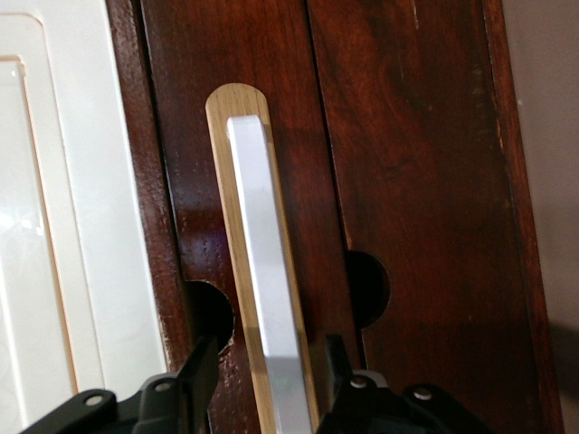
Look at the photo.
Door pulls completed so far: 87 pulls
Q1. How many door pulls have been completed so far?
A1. 87 pulls

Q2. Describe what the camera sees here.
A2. A dark reddish-brown wooden cabinet fills most of the view, with round cutouts in its wood and a long pale bar on a light wooden backing in front of it. A white panelled surface is on the left and a plain wall is on the right. Two black gripper fingers reach in from the bottom edge.

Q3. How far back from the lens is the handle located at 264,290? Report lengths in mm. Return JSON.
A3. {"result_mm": 136}

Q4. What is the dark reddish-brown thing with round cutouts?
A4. A wooden cabinet

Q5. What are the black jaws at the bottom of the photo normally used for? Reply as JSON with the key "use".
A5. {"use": "gripping and holding objects"}

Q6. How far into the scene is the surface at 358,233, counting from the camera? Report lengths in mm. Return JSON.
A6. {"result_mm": 174}

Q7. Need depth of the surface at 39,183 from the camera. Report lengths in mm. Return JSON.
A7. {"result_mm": 154}

